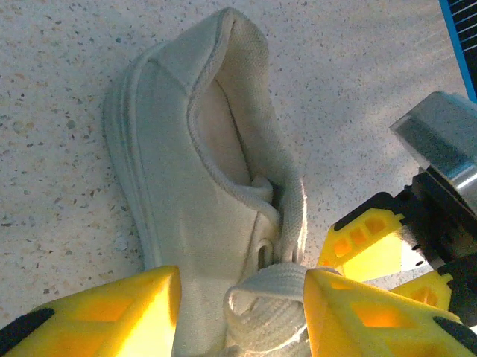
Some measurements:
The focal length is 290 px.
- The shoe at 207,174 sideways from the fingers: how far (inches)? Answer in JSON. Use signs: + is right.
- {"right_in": -0.6}
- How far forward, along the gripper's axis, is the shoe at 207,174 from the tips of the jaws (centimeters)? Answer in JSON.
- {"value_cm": 3.6}
